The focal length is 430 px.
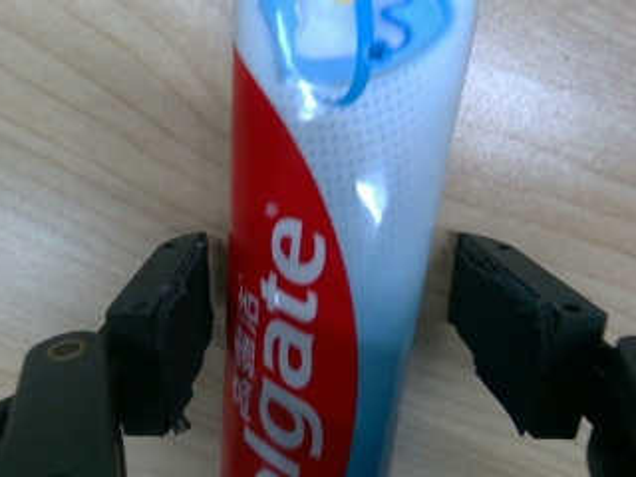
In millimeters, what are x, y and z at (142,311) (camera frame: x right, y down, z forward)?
(-26, 11, 62)

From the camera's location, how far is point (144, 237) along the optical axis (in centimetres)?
10.5

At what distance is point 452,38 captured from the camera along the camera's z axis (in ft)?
0.213

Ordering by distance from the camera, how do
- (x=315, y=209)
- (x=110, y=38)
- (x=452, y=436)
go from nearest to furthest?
(x=315, y=209) → (x=110, y=38) → (x=452, y=436)

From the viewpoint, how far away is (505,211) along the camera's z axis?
10.5cm

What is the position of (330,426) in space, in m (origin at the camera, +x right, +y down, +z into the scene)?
(0.002, 0.030, 0.069)

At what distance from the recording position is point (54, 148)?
0.325 feet

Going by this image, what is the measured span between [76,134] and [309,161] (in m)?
0.067

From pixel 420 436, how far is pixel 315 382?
68mm

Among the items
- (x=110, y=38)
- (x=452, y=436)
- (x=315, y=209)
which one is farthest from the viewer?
(x=452, y=436)

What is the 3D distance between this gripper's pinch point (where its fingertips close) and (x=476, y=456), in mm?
69

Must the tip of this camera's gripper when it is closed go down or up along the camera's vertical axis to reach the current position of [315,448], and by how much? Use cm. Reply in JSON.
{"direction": "down", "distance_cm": 2.7}

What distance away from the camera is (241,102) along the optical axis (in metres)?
0.067

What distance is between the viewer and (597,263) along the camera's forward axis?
0.356 feet

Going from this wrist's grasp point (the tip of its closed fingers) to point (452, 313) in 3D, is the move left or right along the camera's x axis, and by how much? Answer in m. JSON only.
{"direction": "right", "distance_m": 0.027}

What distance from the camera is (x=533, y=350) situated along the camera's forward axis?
0.225 ft

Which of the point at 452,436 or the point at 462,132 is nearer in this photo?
the point at 462,132

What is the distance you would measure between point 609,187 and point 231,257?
0.089 metres

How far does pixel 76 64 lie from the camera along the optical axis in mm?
94

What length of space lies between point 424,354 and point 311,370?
2.20 inches

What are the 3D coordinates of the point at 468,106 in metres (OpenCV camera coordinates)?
(0.034, -0.030, 0.099)

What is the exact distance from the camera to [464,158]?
0.102 m

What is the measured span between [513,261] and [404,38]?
4.4cm

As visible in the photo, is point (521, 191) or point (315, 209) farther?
point (521, 191)

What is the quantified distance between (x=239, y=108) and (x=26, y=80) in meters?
0.063

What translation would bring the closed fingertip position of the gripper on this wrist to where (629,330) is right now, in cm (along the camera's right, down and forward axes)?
(7.6, 1.7, 0.1)

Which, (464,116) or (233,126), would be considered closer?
(233,126)
